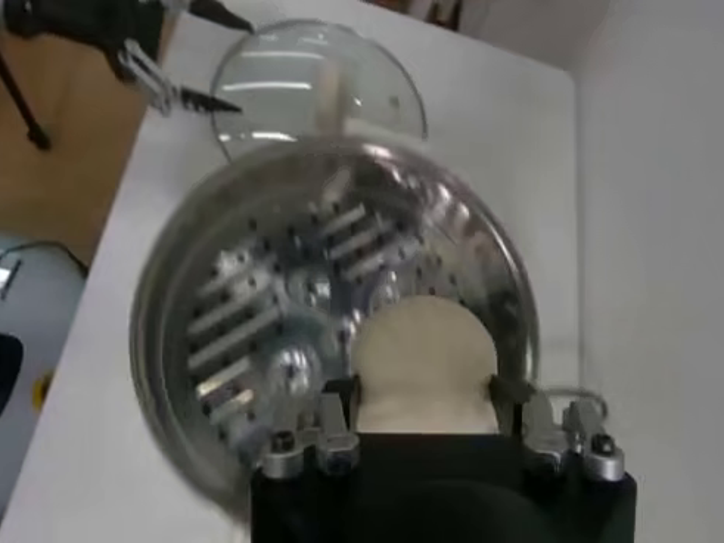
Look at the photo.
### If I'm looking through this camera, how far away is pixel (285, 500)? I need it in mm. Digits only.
132

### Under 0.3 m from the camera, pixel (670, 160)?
no

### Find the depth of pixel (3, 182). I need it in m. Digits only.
1.257

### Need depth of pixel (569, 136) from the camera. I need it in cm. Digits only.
72.5

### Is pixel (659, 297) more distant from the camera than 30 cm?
yes

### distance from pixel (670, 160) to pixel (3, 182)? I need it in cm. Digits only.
143.5

